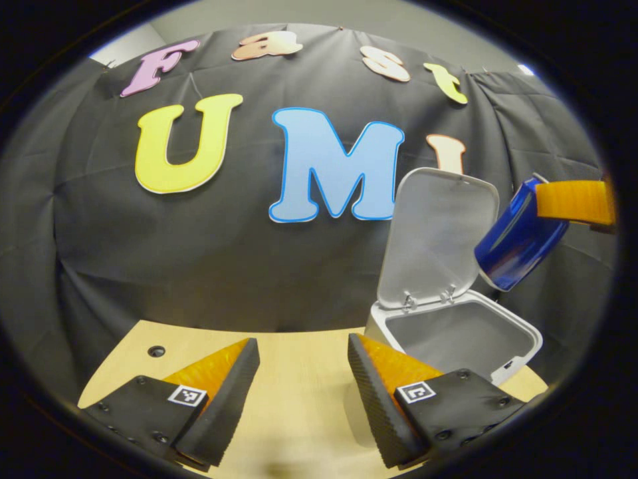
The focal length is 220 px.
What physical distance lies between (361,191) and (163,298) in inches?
24.53

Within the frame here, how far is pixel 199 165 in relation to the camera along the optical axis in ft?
1.331

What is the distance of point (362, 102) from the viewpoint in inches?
17.82

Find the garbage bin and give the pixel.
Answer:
[460,336]

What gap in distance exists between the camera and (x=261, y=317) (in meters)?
0.517

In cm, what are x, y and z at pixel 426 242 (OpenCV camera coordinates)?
(12.6, 0.4, 22.7)

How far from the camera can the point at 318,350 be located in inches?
19.85

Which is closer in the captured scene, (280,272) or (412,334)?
(412,334)

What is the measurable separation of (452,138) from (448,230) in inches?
21.30

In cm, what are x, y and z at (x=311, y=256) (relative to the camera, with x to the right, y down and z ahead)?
(-1.8, 4.6, 50.3)

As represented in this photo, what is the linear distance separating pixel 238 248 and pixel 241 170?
20.4 cm

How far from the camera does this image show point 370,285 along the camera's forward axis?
0.549 meters

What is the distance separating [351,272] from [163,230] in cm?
49.1

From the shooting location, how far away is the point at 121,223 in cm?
38.5

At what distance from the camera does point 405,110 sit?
0.477 metres

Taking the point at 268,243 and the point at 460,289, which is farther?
the point at 268,243

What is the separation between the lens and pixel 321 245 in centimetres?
50.2

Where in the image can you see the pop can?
(516, 239)

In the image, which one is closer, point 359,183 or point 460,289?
point 460,289
